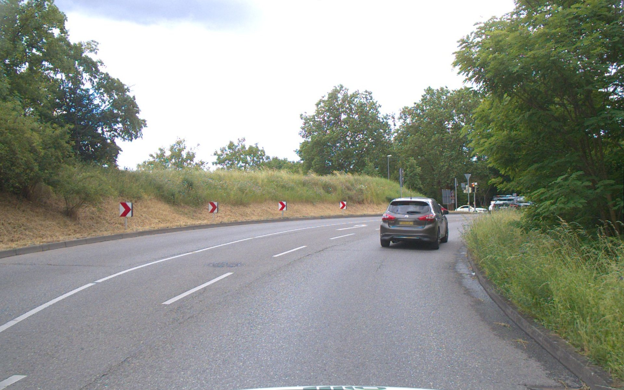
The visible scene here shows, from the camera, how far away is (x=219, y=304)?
24.1ft

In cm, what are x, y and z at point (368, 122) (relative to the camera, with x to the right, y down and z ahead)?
(717, -925, 7333)

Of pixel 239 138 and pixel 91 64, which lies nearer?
pixel 91 64

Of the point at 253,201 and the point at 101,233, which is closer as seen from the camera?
the point at 101,233

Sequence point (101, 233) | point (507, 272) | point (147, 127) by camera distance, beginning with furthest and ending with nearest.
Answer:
point (147, 127), point (101, 233), point (507, 272)

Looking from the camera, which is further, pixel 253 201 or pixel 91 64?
pixel 253 201

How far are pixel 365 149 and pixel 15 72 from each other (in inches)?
2160

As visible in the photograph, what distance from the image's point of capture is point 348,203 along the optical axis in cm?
4232

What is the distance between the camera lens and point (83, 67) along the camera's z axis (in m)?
25.0

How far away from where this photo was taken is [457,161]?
7771cm

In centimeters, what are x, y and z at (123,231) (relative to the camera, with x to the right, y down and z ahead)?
(-653, 129, 1774)

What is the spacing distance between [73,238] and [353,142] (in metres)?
59.3

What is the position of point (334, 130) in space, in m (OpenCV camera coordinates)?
(2.46, -8.04, 72.56)

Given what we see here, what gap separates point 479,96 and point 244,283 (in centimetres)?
516

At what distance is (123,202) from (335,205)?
23186 mm

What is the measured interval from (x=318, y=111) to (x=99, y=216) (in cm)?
5563

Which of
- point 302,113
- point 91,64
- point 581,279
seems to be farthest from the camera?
point 302,113

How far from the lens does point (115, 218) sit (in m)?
20.6

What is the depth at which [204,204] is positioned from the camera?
1145 inches

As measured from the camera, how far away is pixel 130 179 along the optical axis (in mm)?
25146

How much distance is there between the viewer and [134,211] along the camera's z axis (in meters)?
22.9

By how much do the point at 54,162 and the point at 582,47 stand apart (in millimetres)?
16106

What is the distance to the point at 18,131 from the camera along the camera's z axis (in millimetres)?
16084
